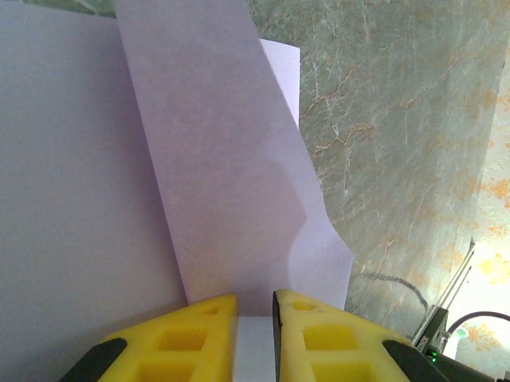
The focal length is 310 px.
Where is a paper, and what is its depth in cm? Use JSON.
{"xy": [253, 234], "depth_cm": 9.1}
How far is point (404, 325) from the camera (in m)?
0.283
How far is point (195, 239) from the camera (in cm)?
8.3
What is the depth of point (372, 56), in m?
0.145
